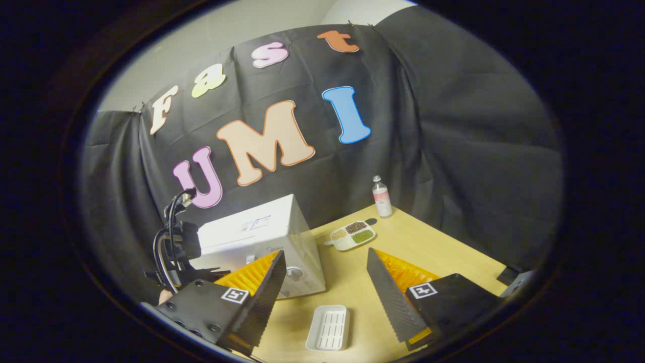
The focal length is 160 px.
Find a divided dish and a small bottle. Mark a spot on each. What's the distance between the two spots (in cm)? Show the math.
Divided dish: pixel (351, 236), depth ≈ 54.8 cm
Small bottle: pixel (381, 196), depth ≈ 56.8 cm
Offset across the image ≈ 19.3 cm
Depth offset = 56.8 - 54.8 = 2.0 cm
Distance = sqrt(offset across the image^2 + depth offset^2) = sqrt(19.3^2 + 2.0^2) = 19.4 cm
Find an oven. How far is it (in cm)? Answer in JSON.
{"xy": [272, 242], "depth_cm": 27.3}
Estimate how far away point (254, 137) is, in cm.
59.2
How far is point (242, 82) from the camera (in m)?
0.520
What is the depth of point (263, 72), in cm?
52.3
